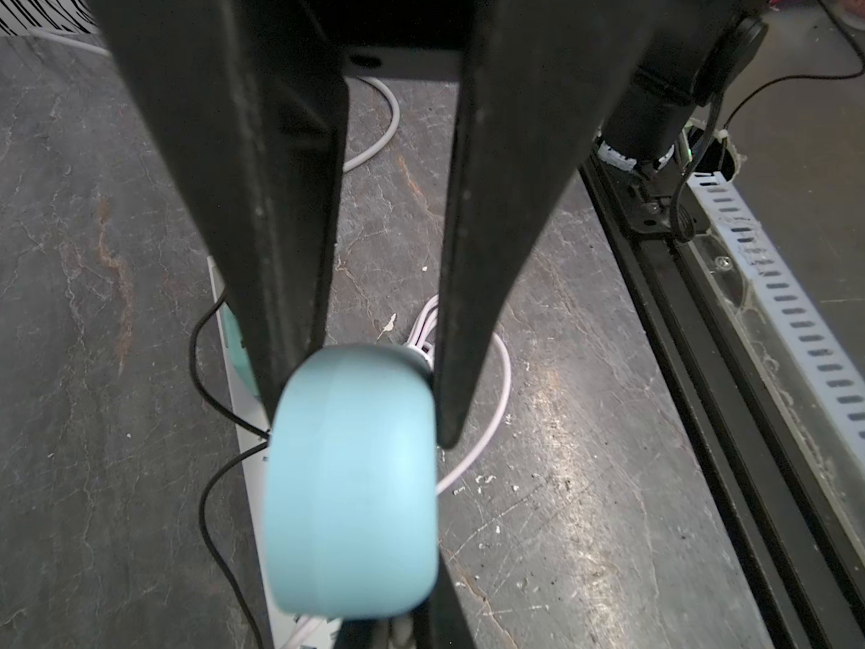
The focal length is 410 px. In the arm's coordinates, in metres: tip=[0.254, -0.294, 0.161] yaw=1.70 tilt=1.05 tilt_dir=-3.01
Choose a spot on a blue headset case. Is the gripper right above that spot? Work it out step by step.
Blue headset case: at (352, 501)
Spot straight below the gripper: (401, 551)
Offset right in the image ≈ -0.008 m
Offset up in the image ≈ 0.003 m
Image right, in the arm's axes = (cos(yaw), sin(yaw)) = (cos(1.70), sin(1.70)) = (-0.129, 0.992)
Image up, in the arm's axes = (-sin(yaw), cos(yaw)) = (-0.992, -0.129)
Move = offset right * image right + offset up * image up = -0.008 * (-0.129, 0.992) + 0.003 * (-0.992, -0.129) = (-0.002, -0.008) m
Target = tip + move = (0.254, -0.294) + (-0.002, -0.008) = (0.252, -0.302) m
Distance to move = sqrt((-0.002)^2 + (-0.008)^2) = 0.008 m
Lined up (within 0.02 m)? 0.008 < 0.02, so yes
